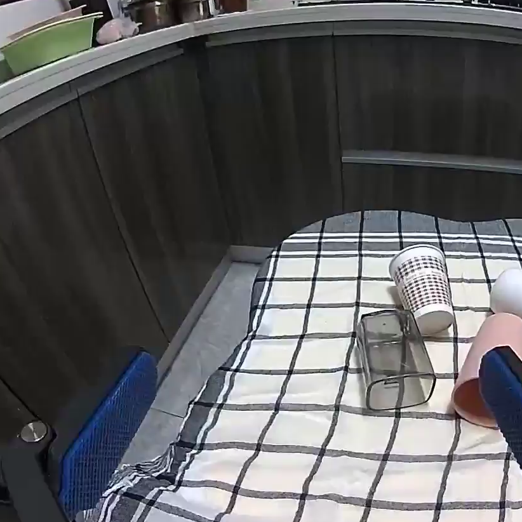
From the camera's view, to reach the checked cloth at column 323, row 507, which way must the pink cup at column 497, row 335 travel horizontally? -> left
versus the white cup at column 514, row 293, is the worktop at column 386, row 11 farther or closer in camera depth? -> farther
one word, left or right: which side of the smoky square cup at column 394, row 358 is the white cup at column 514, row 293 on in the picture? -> right
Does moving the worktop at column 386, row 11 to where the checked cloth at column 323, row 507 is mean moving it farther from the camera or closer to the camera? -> closer
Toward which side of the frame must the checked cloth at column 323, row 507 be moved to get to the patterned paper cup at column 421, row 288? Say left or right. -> right
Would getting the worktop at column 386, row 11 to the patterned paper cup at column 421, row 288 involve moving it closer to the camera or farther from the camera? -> closer
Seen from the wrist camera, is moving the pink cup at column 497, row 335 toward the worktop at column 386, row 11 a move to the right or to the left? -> left
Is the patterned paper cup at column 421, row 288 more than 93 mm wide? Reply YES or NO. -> NO
